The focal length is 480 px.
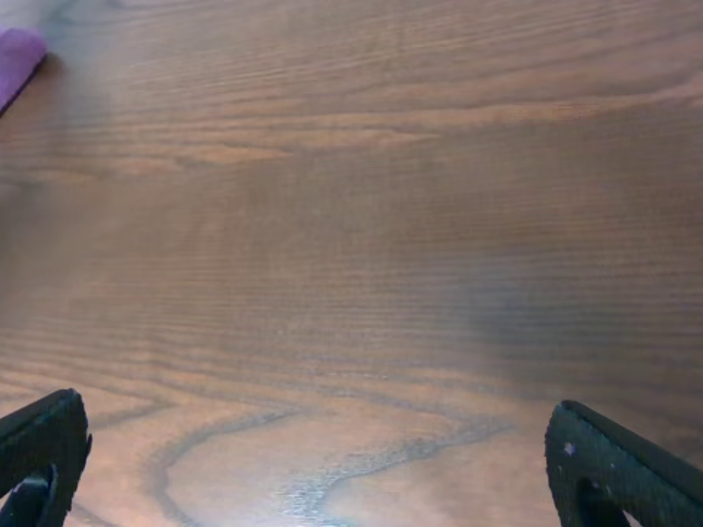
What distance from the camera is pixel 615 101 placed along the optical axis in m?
0.298

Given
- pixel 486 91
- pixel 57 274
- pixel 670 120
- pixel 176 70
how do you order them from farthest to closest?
pixel 176 70 > pixel 57 274 > pixel 486 91 > pixel 670 120

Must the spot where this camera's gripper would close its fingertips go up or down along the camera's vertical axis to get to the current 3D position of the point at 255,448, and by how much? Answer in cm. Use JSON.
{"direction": "down", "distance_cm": 7.0}

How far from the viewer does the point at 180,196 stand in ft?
1.169

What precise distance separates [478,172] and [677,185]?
4.07 inches

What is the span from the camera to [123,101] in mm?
425

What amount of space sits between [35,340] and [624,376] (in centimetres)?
38.0

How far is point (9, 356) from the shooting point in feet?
1.103

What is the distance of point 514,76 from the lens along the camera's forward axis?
0.324 m

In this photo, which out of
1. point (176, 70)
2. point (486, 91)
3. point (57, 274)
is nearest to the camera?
point (486, 91)

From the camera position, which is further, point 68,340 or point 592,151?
point 68,340

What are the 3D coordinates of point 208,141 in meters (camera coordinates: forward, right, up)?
(0.374, -0.115, 0.098)

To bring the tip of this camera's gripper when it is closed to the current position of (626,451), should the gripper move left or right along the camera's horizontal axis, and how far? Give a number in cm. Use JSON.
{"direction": "right", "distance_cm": 5.0}

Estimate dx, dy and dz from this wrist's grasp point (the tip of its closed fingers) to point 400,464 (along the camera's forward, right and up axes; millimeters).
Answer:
(148, 32, -68)

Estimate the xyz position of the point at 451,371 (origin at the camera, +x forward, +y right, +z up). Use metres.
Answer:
(0.256, 0.052, -0.057)

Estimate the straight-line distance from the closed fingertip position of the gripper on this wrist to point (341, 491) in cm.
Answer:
17.1

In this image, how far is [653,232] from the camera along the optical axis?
0.855ft

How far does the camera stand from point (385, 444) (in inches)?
9.79

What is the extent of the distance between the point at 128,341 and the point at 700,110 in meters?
0.379

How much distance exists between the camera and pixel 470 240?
28.4 cm

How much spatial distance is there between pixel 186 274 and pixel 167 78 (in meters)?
0.209

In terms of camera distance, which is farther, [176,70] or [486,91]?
[176,70]

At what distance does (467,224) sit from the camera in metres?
0.289

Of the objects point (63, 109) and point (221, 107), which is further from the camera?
point (63, 109)

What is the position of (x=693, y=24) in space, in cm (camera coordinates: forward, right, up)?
(30.6, 20.9, 14.7)

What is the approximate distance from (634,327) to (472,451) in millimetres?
101
